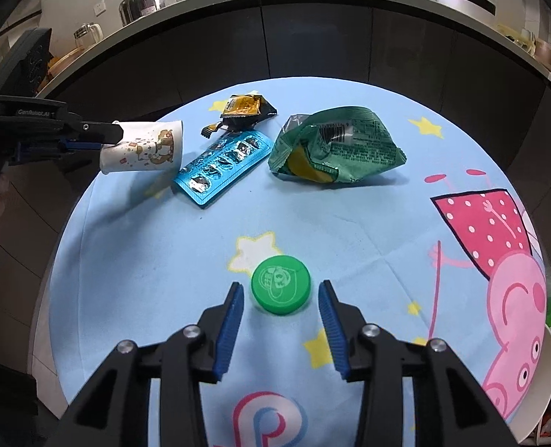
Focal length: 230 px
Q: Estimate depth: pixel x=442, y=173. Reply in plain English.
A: Roughly 184 mm from the viewpoint.
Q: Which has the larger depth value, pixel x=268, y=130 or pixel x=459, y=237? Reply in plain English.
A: My answer is pixel x=268, y=130.
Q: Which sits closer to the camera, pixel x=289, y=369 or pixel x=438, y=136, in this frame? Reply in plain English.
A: It looks like pixel x=289, y=369 is nearer.
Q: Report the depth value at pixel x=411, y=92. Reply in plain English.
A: Its depth is about 646 mm.
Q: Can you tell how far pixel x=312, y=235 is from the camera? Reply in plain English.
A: It's about 163 mm away.
